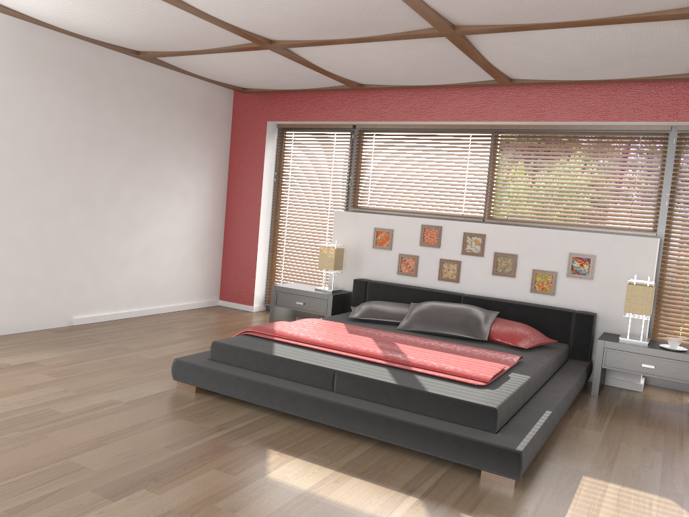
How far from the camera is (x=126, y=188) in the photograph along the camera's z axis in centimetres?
558

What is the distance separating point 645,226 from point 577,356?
1207mm

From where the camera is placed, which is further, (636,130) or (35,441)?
(636,130)

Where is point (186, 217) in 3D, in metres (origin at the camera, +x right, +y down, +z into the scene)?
(-1.67, -0.43, 6.29)

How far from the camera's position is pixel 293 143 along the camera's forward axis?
6547mm

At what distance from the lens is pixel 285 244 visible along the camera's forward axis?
6.65m

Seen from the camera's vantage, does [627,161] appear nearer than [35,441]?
No

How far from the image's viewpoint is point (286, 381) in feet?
11.4

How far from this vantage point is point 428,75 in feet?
15.5

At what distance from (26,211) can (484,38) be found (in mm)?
3711

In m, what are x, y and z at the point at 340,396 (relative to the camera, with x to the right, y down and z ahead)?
(-0.02, 0.76, 3.27)

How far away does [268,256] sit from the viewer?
673cm

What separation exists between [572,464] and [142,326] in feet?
12.7

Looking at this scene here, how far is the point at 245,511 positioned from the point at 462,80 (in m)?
3.86

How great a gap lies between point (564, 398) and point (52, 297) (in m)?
4.10

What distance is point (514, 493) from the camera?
2691 millimetres

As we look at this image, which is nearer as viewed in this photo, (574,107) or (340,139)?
(574,107)

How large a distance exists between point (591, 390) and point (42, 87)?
486cm

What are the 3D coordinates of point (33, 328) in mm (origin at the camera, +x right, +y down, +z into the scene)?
(-2571, 575, 4930)

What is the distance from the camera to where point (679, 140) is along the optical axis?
4714 mm

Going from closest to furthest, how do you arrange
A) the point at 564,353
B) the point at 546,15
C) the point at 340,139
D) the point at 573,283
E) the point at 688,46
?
the point at 546,15 → the point at 688,46 → the point at 564,353 → the point at 573,283 → the point at 340,139

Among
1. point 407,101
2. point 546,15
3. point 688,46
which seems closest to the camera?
point 546,15

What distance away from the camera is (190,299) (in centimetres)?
649
